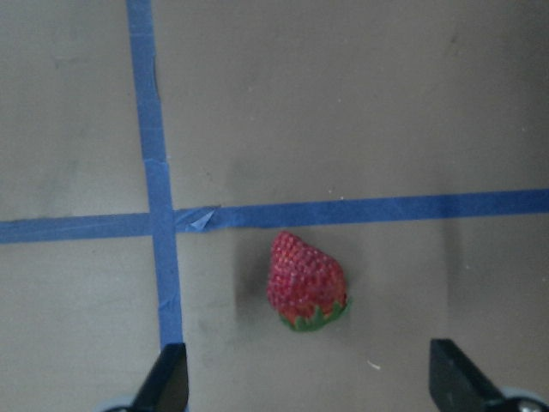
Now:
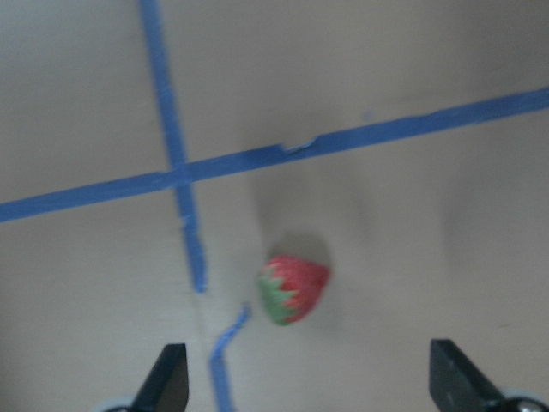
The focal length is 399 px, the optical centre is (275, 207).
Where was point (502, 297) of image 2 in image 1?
out of view
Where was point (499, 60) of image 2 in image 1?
out of view
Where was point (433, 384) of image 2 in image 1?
on the gripper
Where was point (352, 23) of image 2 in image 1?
out of view
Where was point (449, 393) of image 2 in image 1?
on the gripper
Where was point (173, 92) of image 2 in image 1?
out of view
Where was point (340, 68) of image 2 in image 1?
out of view
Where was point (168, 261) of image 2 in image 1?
out of view
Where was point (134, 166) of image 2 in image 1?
out of view
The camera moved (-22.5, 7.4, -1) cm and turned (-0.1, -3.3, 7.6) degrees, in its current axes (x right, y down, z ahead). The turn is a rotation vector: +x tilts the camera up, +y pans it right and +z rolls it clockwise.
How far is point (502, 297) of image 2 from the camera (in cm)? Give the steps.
Match in image 1: out of view, so can't triangulate
Depth by eye ~ 20.2 cm
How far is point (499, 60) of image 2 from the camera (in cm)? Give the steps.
Match in image 1: out of view, so can't triangulate
Depth by eye ~ 18.8 cm
